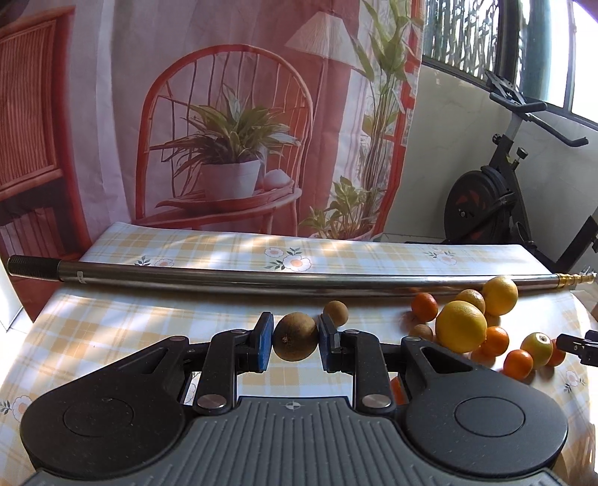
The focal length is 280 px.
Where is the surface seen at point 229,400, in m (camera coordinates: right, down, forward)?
(-0.016, 0.037, 0.061)

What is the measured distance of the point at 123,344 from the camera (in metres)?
0.229

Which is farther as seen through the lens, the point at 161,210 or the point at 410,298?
the point at 161,210

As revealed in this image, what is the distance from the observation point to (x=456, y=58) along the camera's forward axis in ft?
3.661

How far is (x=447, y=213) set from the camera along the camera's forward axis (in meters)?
1.361

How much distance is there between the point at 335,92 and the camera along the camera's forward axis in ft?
2.060

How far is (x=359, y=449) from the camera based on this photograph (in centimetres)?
4.5

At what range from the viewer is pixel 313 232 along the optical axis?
0.855 metres

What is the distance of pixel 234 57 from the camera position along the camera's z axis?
432 mm

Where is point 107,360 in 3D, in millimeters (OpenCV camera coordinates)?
(-177, 102, 209)

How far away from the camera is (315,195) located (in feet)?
2.580

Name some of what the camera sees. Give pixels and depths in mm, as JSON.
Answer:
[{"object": "small round brown fruit", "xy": [295, 337], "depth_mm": 133}]

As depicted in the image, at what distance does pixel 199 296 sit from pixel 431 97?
145.4 cm

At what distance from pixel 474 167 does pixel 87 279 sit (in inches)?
69.29

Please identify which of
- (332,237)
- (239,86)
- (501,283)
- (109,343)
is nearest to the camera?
(109,343)

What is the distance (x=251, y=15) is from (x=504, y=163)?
115.4cm

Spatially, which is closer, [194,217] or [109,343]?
[109,343]

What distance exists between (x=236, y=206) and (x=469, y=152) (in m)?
1.397
